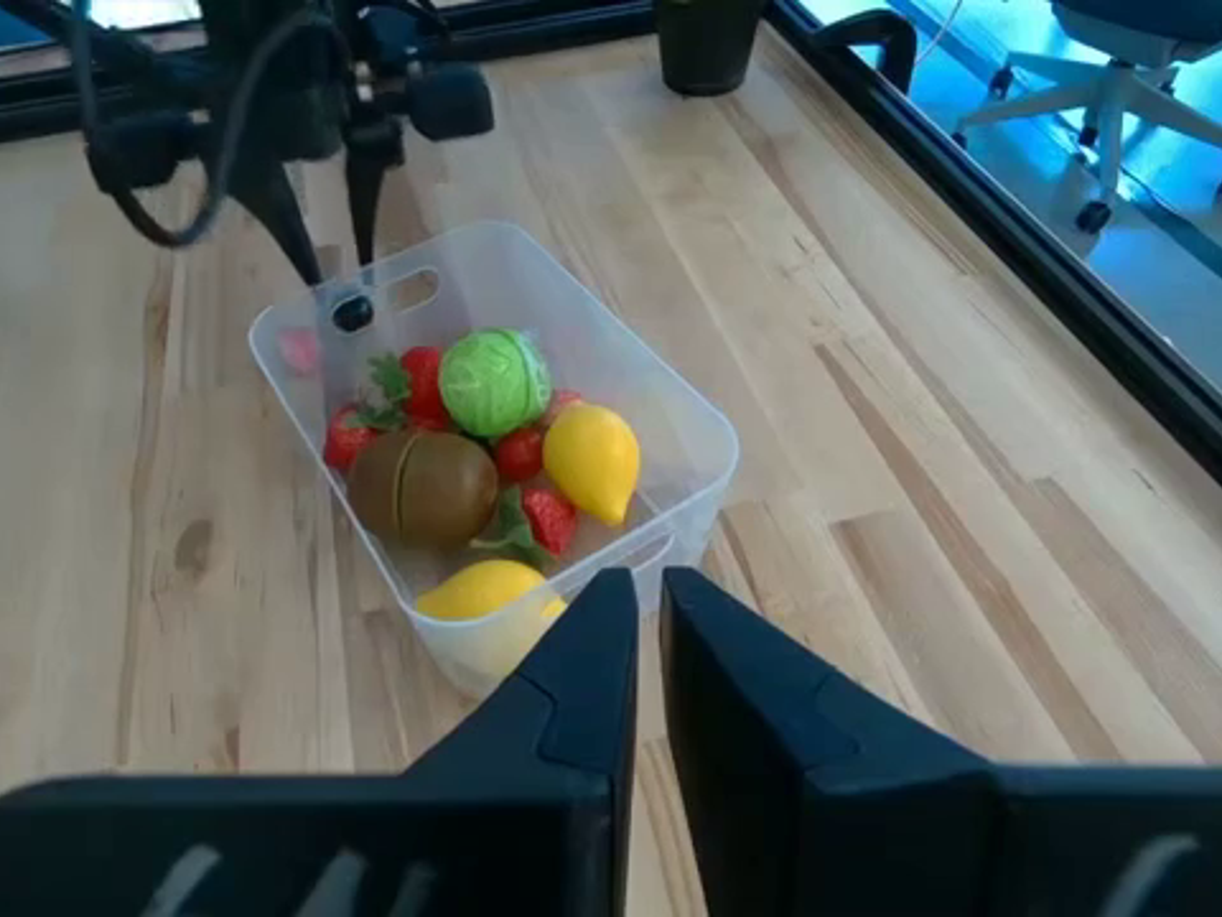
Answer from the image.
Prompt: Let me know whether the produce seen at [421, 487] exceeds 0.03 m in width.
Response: yes

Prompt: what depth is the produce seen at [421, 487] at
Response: approx. 0.352 m

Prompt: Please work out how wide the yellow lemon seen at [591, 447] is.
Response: approx. 0.040 m

